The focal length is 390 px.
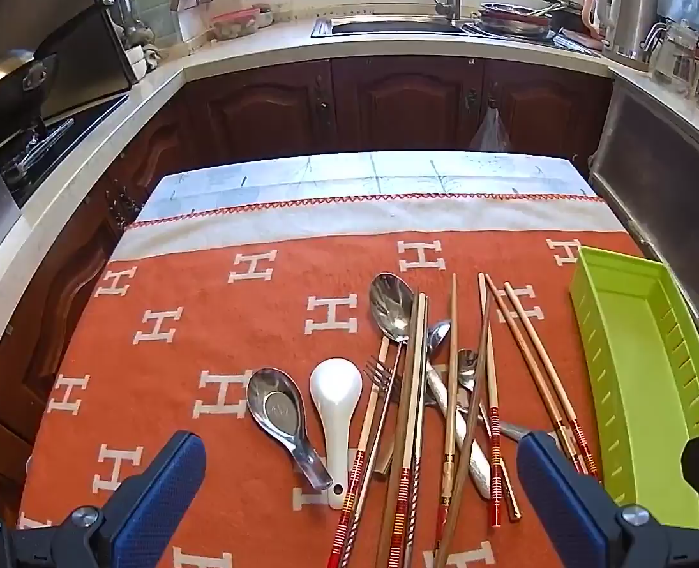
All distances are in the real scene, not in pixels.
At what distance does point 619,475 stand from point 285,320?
307 mm

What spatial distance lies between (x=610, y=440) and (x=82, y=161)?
0.699 meters

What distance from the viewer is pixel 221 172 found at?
22.71 inches

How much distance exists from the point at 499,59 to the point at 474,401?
88.0cm

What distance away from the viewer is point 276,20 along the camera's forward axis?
1.150 meters

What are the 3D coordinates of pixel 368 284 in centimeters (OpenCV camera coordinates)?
(1.8, 0.0, 38.1)

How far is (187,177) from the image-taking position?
1.905 ft

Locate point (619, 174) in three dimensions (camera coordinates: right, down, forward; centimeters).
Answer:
(71.4, -31.1, 84.2)

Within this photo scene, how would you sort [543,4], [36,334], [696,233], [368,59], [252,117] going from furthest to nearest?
1. [543,4]
2. [252,117]
3. [368,59]
4. [696,233]
5. [36,334]

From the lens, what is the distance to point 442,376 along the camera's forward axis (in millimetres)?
307

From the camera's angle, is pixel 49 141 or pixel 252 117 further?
pixel 252 117

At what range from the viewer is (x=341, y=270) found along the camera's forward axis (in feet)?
1.299

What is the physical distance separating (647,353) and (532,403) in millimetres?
146

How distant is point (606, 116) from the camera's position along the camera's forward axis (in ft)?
2.872

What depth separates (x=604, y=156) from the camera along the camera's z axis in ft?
2.943

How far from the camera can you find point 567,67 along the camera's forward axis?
0.796 meters

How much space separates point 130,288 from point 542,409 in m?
0.440

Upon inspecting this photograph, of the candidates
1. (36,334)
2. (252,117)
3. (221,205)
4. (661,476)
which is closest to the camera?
(661,476)

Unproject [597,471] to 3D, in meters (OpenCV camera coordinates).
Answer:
(0.190, 0.140, 0.230)

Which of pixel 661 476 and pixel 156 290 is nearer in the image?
pixel 661 476

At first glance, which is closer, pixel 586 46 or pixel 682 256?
pixel 682 256

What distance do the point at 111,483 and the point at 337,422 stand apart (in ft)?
0.654

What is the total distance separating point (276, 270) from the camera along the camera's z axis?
40.3 cm
